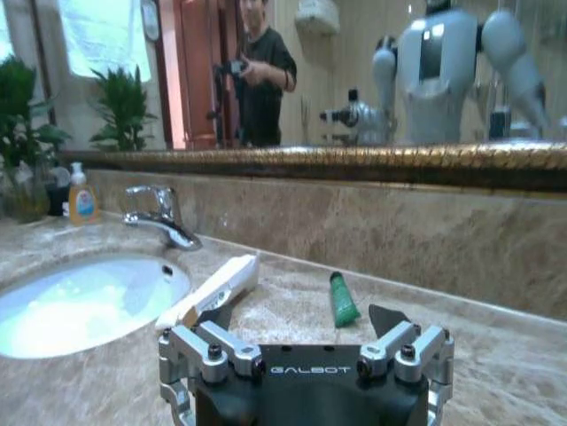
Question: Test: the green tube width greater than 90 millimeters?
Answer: Nope

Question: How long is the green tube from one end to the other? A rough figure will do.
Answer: About 80 millimeters, I think.

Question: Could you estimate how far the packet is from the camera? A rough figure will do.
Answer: Estimated at 426 millimeters.

